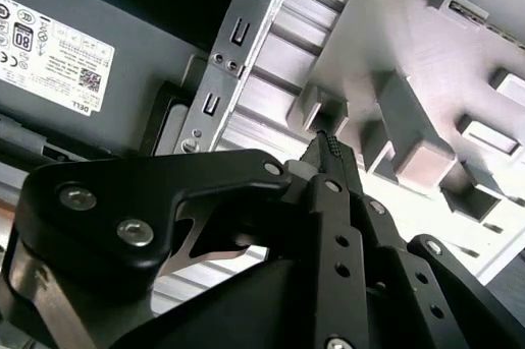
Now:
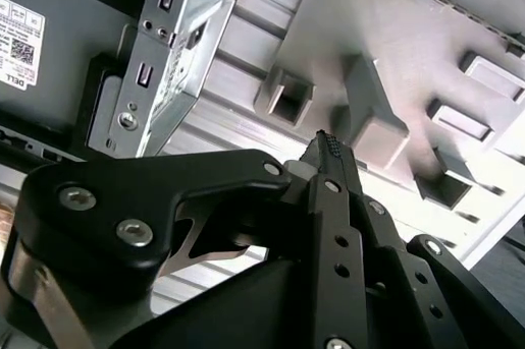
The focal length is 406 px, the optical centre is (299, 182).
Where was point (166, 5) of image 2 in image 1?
[238, 40]
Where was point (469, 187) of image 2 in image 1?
[498, 201]
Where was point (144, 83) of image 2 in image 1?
[210, 112]
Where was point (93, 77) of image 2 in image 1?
[159, 105]
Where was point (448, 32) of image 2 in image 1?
[480, 50]
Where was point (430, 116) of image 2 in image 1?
[460, 131]
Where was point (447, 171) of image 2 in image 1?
[476, 185]
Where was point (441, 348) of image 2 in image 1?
on the gripper
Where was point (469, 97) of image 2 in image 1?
[498, 112]
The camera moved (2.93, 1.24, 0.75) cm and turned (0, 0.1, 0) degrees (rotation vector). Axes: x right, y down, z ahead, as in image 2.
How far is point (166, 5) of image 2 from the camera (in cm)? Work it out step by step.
Same point in image 1: (238, 40)
Lens distortion: small
Without the rotation = (238, 40) rotated by (0, -0.1, 0) degrees = (237, 40)
Shift in x = 237 - 166 = 71 px
Pixels from centre = 237 - 299 = -62 px
Depth = (focal length × move right - pixels from centre × move ahead) / shift = (406 × 2.93 - (-62) × 0.75) / 71 = (1189.58 - (-46.5)) / 71 = 1236.08 / 71 = 17.4 cm
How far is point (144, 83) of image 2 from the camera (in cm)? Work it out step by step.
Same point in image 1: (210, 112)
Lens distortion: small
Without the rotation = (210, 112) rotated by (0, -0.1, 0) degrees = (209, 112)
Shift in x = 209 - 144 = 65 px
Pixels from centre = 209 - 299 = -90 px
Depth = (focal length × move right - pixels from centre × move ahead) / shift = (406 × 2.93 - (-90) × 0.75) / 65 = (1189.58 - (-67.5)) / 65 = 1257.08 / 65 = 19.3 cm
